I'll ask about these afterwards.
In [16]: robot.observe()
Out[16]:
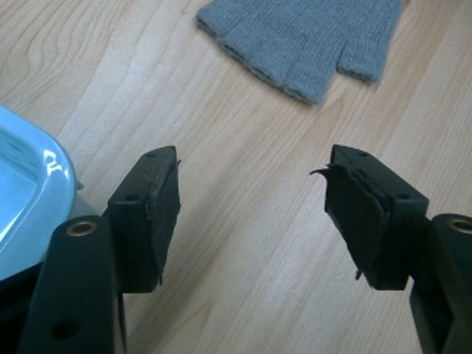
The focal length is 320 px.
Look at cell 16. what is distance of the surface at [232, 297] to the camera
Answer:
Around 6.2 inches.
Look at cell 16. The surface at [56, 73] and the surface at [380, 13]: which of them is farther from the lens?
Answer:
The surface at [380, 13].
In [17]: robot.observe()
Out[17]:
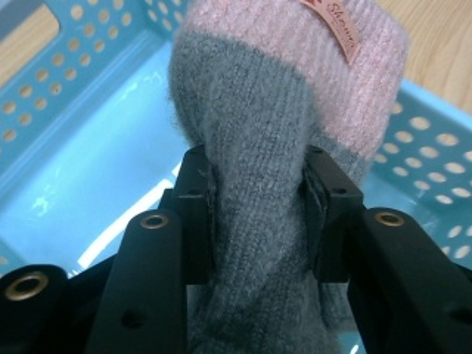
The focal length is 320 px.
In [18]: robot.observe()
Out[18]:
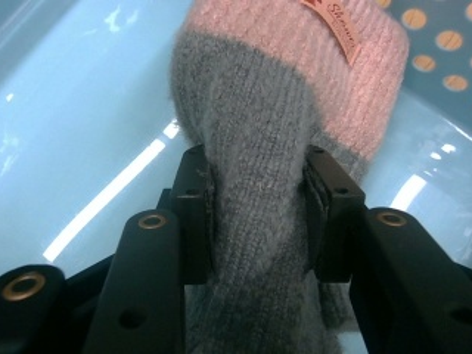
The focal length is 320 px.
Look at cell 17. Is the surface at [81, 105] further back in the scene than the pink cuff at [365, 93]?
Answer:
Yes.
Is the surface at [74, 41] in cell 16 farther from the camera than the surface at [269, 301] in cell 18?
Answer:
Yes.
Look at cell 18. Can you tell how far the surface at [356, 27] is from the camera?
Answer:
Around 3.9 inches.
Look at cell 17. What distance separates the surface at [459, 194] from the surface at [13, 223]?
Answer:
Around 11.2 inches.
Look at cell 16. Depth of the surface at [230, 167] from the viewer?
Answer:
Around 6.9 inches.
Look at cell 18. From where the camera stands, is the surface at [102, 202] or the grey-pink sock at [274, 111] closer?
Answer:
The grey-pink sock at [274, 111].
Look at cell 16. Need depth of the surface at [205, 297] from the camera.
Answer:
Around 6.2 inches.
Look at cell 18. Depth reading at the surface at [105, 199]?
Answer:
Around 5.8 inches.
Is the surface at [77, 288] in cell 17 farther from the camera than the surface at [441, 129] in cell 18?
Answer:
No.
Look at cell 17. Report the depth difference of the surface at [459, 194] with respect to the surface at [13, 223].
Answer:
Around -1.4 inches.
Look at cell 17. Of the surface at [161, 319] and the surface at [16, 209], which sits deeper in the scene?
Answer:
The surface at [16, 209].
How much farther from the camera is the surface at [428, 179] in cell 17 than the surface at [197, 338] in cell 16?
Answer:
1.6 inches.
